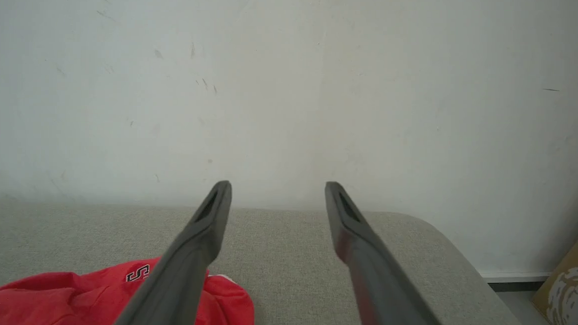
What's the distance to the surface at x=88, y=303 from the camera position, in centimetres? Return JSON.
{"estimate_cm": 20.8}
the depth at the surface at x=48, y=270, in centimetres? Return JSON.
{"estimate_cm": 28.0}
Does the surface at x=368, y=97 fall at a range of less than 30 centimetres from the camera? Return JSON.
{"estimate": false}
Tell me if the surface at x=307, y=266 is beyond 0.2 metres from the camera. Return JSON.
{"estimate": true}
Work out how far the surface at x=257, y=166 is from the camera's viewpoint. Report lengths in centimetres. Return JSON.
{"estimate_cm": 52.1}
